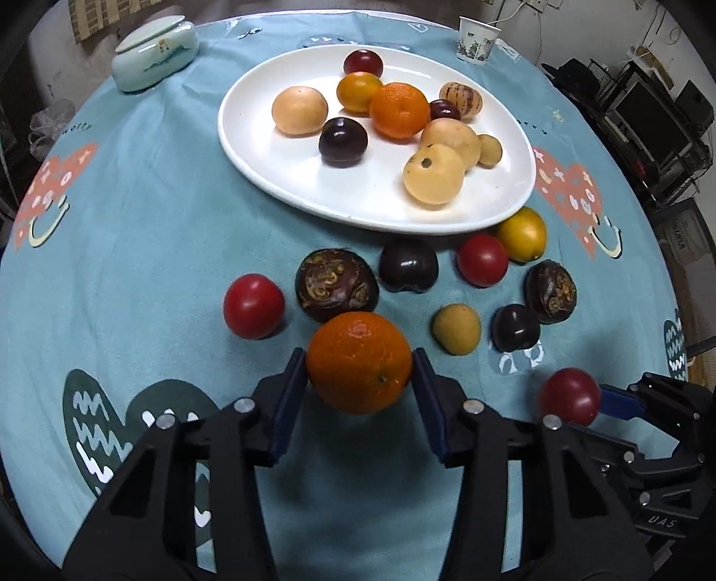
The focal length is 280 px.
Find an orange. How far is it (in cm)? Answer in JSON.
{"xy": [360, 361], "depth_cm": 10.1}
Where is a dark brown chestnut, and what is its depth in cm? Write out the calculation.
Pixel: (336, 286)
Endpoints: (296, 292), (373, 273)
Size in the image = √((373 − 296)² + (292 − 273)²) = 79 px
Real size ≈ 3.9 cm
Distance from the camera = focal length × real size ÷ size in the image = 280 × 3.9 ÷ 79 = 13.8 cm
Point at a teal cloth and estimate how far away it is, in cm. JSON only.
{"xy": [148, 233], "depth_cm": 14.1}
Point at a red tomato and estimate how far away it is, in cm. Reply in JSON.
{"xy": [253, 305], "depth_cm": 11.7}
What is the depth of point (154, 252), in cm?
13.8
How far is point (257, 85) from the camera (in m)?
0.179
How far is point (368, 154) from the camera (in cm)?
18.1
